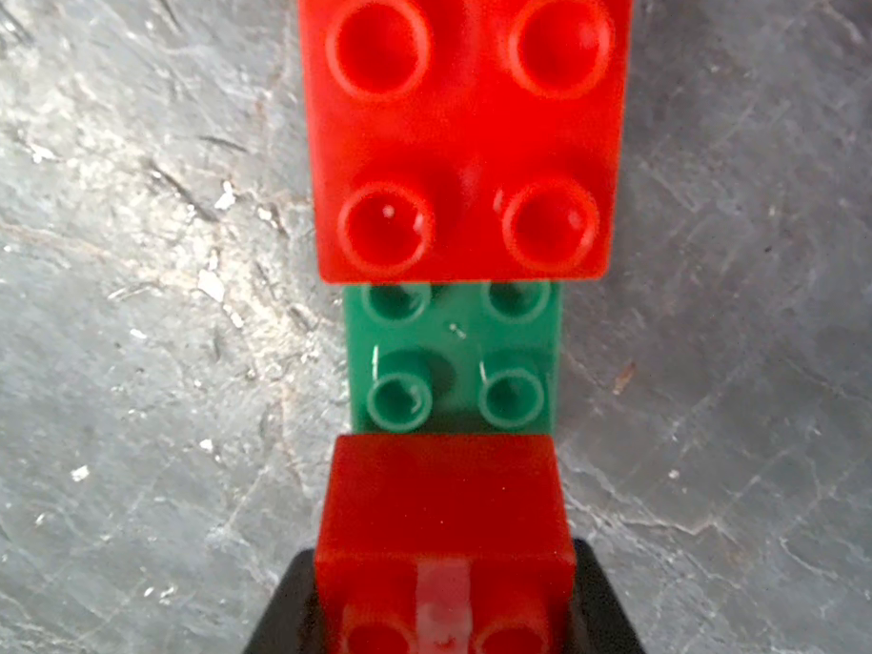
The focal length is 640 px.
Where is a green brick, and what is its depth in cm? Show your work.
Position in the image: (452, 348)
Edge pixels: (349, 357), (557, 357)
Apparent span = 557 - 349 = 208 px
Actual span ≈ 3.0 cm
Depth = focal length · actual span / apparent span = 640 · 3.0 / 208 = 9.2 cm
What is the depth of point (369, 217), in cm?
6.3
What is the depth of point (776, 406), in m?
0.12
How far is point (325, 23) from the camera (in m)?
0.06
